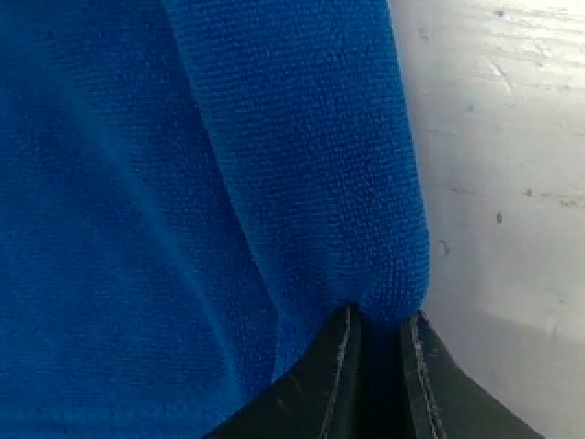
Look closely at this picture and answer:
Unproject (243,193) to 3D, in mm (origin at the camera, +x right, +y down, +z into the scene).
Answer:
(-10, -5, 153)

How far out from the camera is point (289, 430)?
0.09 meters

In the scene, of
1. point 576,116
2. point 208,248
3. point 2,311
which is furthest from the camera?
point 2,311

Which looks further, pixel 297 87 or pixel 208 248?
pixel 208 248

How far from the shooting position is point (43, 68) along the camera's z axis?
18.0 centimetres

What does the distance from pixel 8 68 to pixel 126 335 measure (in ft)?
0.23

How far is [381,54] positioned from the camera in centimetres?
14.4

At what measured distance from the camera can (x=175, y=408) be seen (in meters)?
0.18

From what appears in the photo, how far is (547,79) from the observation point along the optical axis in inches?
5.67

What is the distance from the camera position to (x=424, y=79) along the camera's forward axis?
153mm

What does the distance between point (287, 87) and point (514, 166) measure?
50 mm

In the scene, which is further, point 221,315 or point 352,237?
point 221,315

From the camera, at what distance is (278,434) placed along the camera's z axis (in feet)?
0.28

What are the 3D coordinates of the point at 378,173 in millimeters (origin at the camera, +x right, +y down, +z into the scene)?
(17, -9, 145)

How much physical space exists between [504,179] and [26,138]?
0.379ft

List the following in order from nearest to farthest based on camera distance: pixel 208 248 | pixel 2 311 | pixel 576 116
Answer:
pixel 576 116
pixel 208 248
pixel 2 311

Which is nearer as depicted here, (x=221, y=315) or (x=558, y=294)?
(x=558, y=294)

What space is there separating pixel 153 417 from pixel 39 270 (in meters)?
0.05

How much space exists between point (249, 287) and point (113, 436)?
0.06 m

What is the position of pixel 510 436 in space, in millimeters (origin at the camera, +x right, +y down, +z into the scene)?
(26, 26, 83)

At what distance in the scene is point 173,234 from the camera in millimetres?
174

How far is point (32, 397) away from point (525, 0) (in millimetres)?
156

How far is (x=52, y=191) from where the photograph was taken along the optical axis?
0.19 metres
